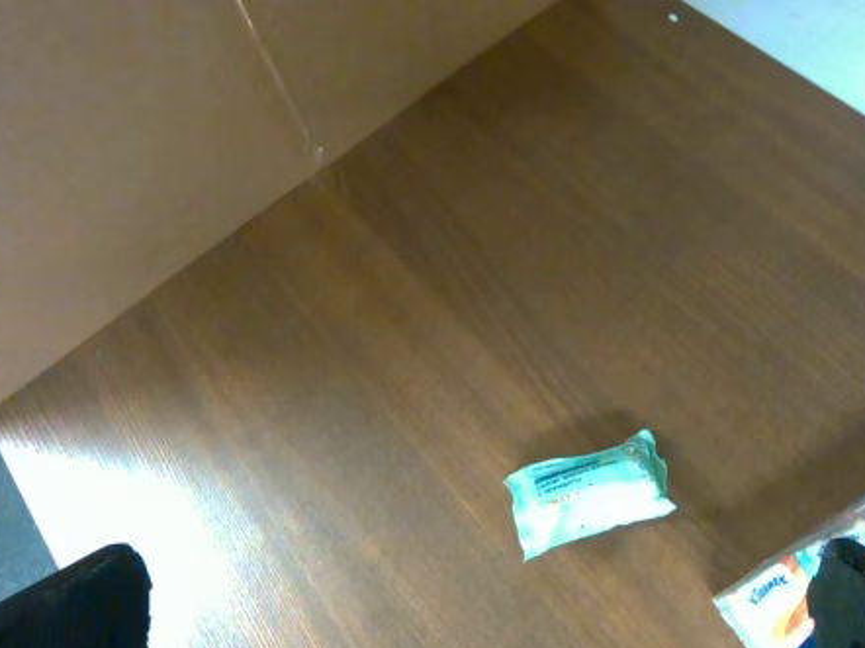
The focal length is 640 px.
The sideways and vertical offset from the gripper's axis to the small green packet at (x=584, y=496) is 6 centimeters to the right and 22 centimeters down.
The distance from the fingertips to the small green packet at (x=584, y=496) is 37 centimeters.
